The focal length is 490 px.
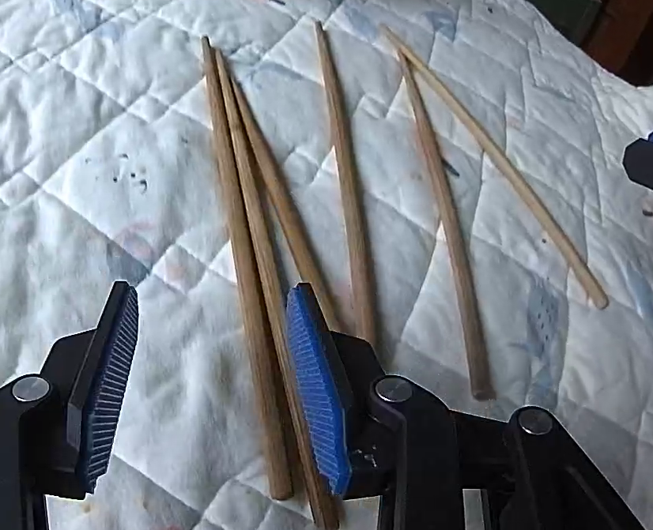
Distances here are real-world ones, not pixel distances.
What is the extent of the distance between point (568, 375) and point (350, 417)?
168 millimetres

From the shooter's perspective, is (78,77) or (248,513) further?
(78,77)

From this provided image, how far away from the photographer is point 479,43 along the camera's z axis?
1.255 feet

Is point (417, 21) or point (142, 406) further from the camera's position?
point (417, 21)

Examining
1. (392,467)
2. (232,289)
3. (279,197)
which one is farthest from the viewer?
(279,197)

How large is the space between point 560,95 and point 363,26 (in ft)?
0.620

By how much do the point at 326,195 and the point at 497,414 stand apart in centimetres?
12.3

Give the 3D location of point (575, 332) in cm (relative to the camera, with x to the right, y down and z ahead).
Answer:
(12.7, 3.8, 22.2)

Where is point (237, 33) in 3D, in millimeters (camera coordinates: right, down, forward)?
(-52, -145, 278)

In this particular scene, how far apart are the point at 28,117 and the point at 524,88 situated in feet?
1.170

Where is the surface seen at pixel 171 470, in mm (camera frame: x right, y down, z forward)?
(-44, 65, 137)

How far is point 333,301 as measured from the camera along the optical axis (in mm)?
190

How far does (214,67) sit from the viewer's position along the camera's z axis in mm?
243

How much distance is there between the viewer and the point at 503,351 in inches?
7.91

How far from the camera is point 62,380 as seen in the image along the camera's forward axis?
7.8cm

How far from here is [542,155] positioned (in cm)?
30.4

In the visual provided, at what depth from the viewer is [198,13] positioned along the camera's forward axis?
0.280 metres

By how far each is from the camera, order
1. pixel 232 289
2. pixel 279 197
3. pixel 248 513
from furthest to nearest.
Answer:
1. pixel 279 197
2. pixel 232 289
3. pixel 248 513

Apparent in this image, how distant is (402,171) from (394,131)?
0.104 feet

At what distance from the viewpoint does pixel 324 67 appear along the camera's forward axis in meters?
0.273

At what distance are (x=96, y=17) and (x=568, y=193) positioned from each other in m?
0.323

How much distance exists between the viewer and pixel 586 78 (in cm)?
42.8

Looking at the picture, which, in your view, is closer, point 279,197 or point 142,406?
point 142,406
